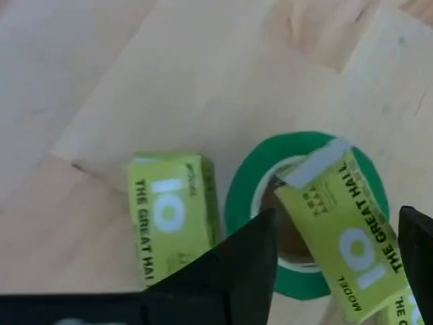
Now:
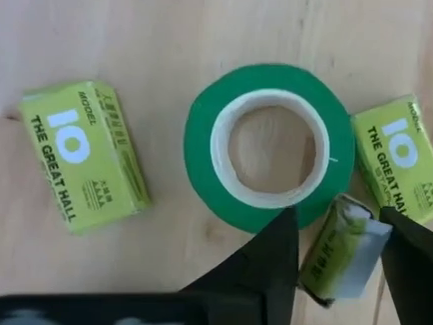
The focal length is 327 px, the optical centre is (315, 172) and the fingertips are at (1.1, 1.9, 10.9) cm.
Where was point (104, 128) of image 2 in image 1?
[202, 203]
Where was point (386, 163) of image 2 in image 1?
out of view
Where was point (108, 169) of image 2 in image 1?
[197, 244]
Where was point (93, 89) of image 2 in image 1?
[200, 163]
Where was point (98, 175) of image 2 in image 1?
[186, 248]
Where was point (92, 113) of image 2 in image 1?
[194, 186]
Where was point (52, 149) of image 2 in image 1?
[148, 214]
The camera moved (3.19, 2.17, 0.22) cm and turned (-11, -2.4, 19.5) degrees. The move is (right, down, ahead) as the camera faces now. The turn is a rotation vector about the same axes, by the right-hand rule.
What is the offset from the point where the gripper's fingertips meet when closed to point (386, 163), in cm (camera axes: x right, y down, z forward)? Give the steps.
Match in image 1: out of view, so can't triangulate
Estimated depth ~ 13.0 cm
Right of the camera = (x - centre x) * depth / focal length = (386 - 315) * 13.0 / 327 = 2.8 cm
Down from the camera = (y - centre y) * depth / focal length = (163 - 172) * 13.0 / 327 = -0.4 cm
Offset = (right, down, depth) - fingertips = (2.8, -0.4, 13.0) - (1.1, 1.9, 10.9) = (1.7, -2.3, 2.1) cm
Between the fingers? no
